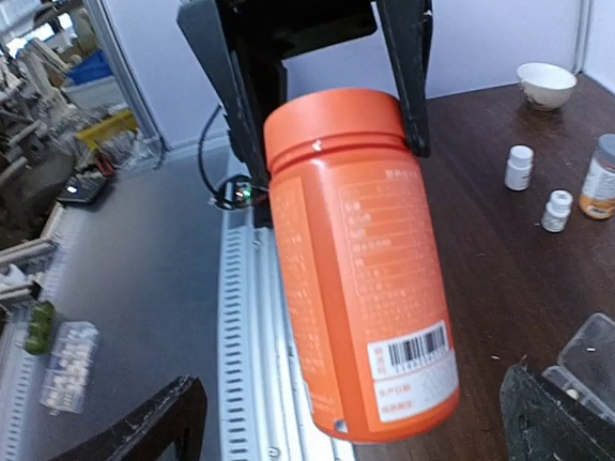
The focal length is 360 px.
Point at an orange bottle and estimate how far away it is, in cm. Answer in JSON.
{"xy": [357, 251], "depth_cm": 9.6}
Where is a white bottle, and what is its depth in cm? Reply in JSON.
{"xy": [519, 166], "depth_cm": 45.5}
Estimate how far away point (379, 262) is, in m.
0.096
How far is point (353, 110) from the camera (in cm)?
10.3
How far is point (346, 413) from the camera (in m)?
0.091
